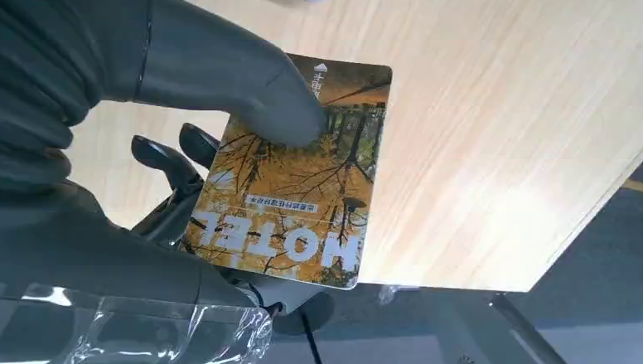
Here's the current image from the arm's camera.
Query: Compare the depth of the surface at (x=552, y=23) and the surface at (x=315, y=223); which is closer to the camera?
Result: The surface at (x=315, y=223).
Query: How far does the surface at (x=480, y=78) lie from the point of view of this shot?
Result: Roughly 29.3 centimetres from the viewpoint.
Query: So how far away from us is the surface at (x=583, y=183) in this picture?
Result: I'd say 41.7 centimetres.
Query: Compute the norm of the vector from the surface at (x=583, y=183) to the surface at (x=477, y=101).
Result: 21.8 centimetres or so.
